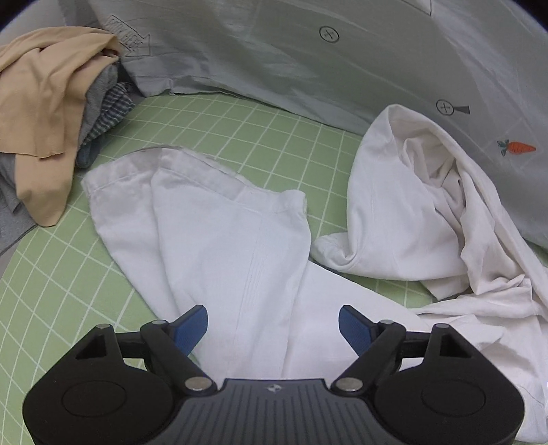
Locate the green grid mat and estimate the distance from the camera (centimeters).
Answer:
[260, 130], 35.4 centimeters

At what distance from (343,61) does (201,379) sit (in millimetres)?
404

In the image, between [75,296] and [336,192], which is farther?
[336,192]

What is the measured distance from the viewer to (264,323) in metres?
0.21

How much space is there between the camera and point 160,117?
0.35 m

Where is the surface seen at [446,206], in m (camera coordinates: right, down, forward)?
(0.214, -0.052, 0.261)

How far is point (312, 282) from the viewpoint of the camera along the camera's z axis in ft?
0.75

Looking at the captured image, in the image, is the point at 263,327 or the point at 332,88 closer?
the point at 263,327

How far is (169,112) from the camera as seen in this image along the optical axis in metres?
0.36

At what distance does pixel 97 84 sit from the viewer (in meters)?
0.23

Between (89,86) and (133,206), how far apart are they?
0.618 feet

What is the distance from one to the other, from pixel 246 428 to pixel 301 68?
1.409 ft

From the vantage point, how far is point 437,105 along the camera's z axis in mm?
275

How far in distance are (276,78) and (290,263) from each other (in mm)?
317

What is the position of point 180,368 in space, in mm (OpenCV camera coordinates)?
(-28, 35, 66)

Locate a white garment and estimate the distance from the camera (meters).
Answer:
(219,240), 0.240 meters

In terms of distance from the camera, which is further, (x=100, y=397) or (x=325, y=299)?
(x=325, y=299)

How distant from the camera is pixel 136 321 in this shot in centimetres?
20.6

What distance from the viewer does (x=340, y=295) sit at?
0.23 metres
